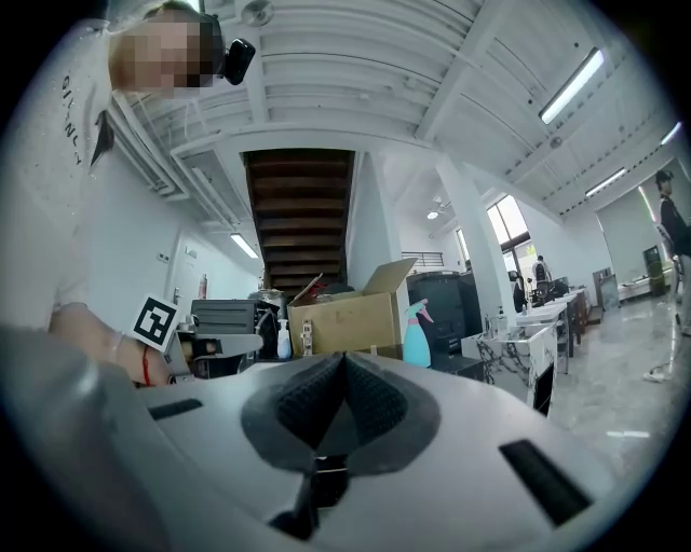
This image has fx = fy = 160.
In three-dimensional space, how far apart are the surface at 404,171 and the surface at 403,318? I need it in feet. Around 16.8 ft, point to point.
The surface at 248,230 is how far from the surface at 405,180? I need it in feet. The distance is about 16.0 ft.
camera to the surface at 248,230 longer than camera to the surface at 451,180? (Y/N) Y.
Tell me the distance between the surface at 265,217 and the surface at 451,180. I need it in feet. Close to 7.5 ft.
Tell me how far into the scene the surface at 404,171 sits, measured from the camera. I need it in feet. Roughly 14.6 ft from the viewpoint.
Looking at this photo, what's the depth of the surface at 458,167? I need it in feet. Somewhere near 4.4 ft.
